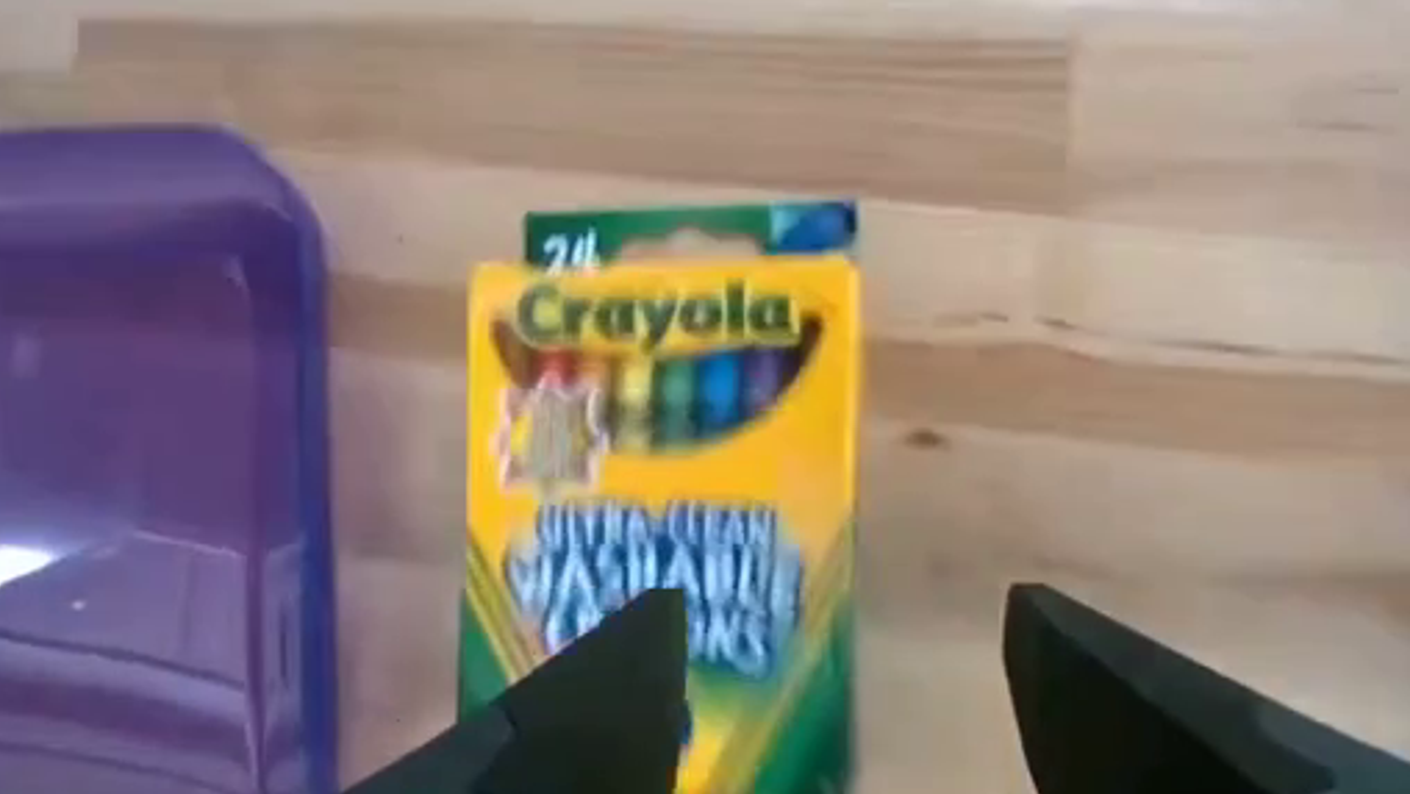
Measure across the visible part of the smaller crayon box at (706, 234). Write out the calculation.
Actual size ~ 6.0 cm
Endpoints: (525, 242), (855, 228)
Apparent size = sqrt((855 - 525)**2 + (242 - 228)**2) = 330 px
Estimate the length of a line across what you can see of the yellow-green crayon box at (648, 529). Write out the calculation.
Actual size ~ 6.7 cm
Endpoints: (469, 526), (849, 534)
Apparent size = sqrt((849 - 469)**2 + (534 - 526)**2) = 380 px
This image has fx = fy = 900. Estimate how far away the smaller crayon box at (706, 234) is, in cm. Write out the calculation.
Depth = focal length * actual size / apparent size = 900 * 6.0 / 330 = 16.4 cm
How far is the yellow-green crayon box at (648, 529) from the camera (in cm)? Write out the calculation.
Depth = focal length * actual size / apparent size = 900 * 6.7 / 380 = 15.9 cm
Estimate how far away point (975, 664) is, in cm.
18.4
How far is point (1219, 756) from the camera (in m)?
0.065
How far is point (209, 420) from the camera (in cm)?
20.4
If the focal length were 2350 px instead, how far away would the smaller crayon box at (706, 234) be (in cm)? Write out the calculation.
Depth = focal length * actual size / apparent size = 2350 * 6.0 / 330 = 42.7 cm
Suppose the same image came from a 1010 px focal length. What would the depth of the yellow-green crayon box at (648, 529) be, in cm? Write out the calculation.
Depth = focal length * actual size / apparent size = 1010 * 6.7 / 380 = 17.8 cm
